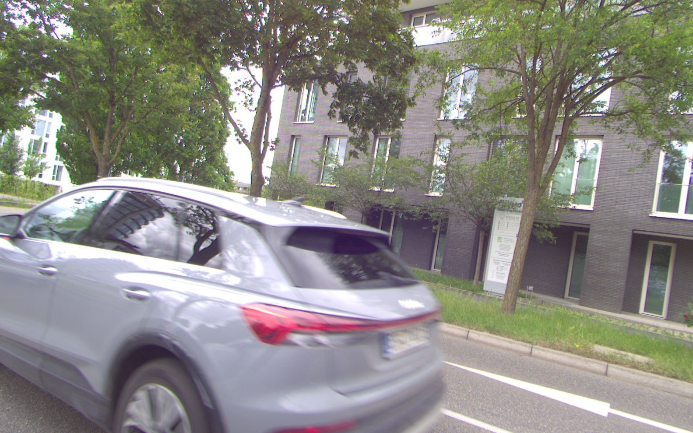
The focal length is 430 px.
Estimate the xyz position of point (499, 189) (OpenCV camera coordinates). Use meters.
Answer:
(5.57, -0.93, 15.42)

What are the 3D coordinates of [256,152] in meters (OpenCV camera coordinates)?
(-2.51, -1.73, 12.43)

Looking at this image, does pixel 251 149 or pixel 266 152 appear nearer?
pixel 251 149

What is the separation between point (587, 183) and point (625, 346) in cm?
1050

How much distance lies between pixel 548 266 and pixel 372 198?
795 centimetres

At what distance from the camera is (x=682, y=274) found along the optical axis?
14.6m

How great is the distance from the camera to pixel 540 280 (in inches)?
692

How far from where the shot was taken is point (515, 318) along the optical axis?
25.0 feet

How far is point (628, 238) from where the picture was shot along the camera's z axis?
14.6 meters

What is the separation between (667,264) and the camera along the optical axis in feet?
49.6

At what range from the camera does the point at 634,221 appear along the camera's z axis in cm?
1448

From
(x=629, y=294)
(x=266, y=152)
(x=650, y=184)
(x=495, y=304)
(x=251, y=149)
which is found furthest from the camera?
(x=629, y=294)

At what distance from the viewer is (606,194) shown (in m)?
15.2

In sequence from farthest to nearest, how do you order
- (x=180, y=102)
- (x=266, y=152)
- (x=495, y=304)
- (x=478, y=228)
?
(x=180, y=102)
(x=478, y=228)
(x=266, y=152)
(x=495, y=304)

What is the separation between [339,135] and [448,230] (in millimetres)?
8355

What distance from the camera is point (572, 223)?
634 inches

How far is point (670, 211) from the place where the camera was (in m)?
14.1

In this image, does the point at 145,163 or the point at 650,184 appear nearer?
the point at 650,184

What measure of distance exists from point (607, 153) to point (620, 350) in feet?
36.0

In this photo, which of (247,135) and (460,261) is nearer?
(247,135)

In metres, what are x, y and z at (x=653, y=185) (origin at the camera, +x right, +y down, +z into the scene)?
(10.60, -1.02, 14.27)

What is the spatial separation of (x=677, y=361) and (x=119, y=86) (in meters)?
19.2

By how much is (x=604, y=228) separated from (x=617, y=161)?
2.35m
